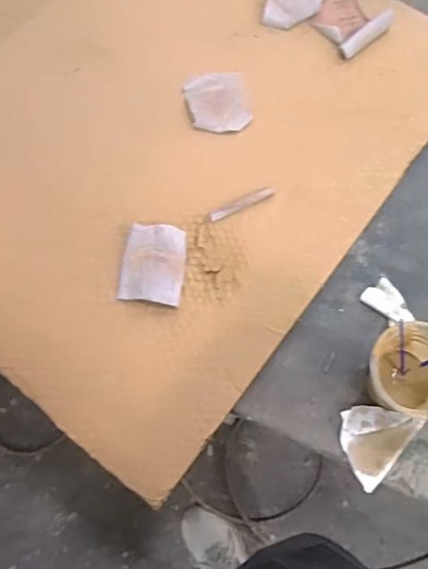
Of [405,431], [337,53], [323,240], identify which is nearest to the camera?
[405,431]

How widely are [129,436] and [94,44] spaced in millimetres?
691

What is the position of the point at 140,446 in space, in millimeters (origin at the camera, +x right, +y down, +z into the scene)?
(-98, 215, 734)

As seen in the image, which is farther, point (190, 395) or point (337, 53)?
point (337, 53)

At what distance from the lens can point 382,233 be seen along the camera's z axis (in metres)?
0.817

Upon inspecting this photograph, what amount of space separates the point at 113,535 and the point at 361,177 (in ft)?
3.272

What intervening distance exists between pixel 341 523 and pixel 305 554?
0.925 metres

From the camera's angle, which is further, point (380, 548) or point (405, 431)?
point (380, 548)

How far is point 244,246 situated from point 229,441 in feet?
2.178

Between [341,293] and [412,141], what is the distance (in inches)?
11.80

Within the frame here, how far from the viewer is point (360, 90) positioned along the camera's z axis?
2.933ft

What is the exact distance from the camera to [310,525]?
1.261m

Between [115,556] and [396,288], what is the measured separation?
92.9cm

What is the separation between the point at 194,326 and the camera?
2.549 ft

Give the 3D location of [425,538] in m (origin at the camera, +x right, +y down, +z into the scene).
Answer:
(0.479, 0.574, 1.223)

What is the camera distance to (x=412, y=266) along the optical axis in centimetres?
79.8

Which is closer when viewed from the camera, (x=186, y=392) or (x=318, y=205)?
(x=186, y=392)

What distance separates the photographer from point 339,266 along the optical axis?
0.803 meters

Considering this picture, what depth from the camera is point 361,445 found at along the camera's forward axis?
716 mm

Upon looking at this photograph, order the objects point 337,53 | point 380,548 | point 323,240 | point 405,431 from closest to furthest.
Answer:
point 405,431, point 323,240, point 337,53, point 380,548

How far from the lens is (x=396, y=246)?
81.0 cm

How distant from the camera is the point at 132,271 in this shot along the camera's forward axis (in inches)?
31.33

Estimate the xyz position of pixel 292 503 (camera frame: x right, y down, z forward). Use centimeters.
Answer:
(18.8, 51.7, 128.9)
